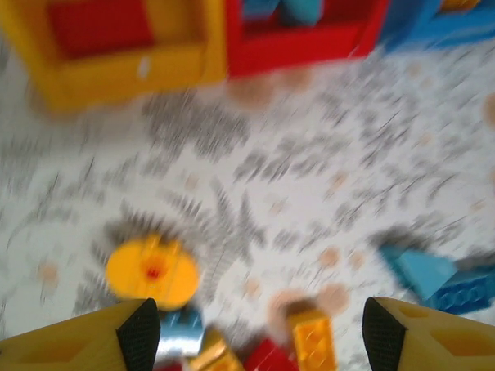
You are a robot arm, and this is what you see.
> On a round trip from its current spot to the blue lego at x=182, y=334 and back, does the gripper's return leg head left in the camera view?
no
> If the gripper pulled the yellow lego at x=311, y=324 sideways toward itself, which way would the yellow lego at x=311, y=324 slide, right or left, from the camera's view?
left
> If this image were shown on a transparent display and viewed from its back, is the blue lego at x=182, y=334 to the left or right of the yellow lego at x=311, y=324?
right
